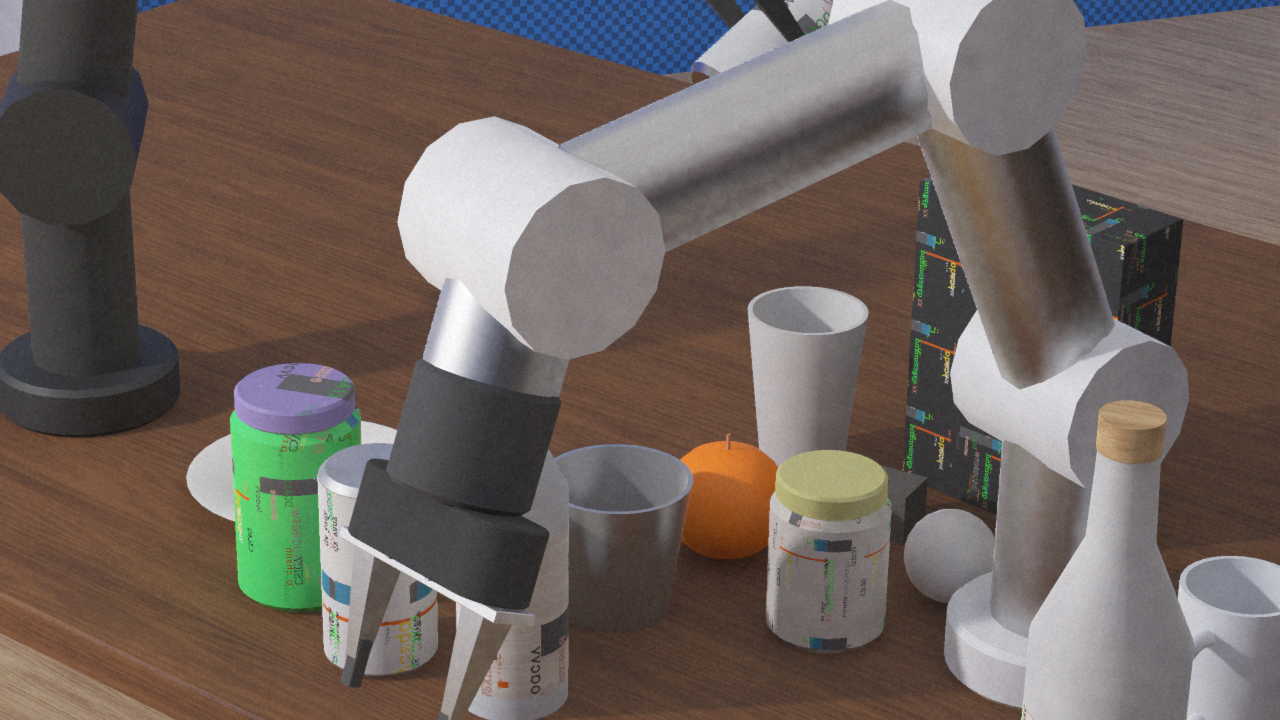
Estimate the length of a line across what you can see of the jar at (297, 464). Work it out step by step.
True span ~ 14.7 cm
Opposite edges: (293, 363), (303, 611)
Apparent span = sqrt((303 - 293)**2 + (611 - 363)**2) = 248 px
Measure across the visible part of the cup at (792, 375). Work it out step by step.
True span ~ 6.8 cm
Opposite edges: (753, 379), (858, 371)
Apparent span = sqrt((858 - 753)**2 + (379 - 371)**2) = 105 px
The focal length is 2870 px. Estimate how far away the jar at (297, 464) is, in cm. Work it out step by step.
Distance = focal length * true span / apparent span = 2870 * 14.7 / 248 = 170.1 cm
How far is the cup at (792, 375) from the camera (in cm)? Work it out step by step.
Distance = focal length * true span / apparent span = 2870 * 6.8 / 105 = 185.9 cm
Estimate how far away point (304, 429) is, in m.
1.66
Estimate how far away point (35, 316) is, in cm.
192.2
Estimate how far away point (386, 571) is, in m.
1.42
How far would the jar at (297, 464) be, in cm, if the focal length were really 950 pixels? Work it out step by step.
Distance = focal length * true span / apparent span = 950 * 14.7 / 248 = 56.3 cm
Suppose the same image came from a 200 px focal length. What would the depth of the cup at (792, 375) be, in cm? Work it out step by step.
Distance = focal length * true span / apparent span = 200 * 6.8 / 105 = 13.0 cm
